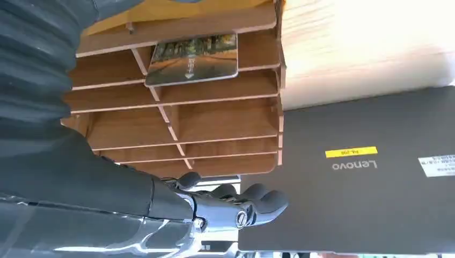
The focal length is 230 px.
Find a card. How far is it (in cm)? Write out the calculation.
Position in the image: (191, 59)
Edge pixels: (149, 65), (237, 54)
Size in pixels = √((237 − 149)² + (65 − 54)²) = 89 px
Actual size ≈ 5.4 cm
Distance = focal length × actual size ÷ size in pixels = 230 × 5.4 ÷ 89 = 14.0 cm
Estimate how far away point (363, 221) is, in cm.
30.0
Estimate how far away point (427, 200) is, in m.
0.29
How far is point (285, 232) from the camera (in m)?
0.32
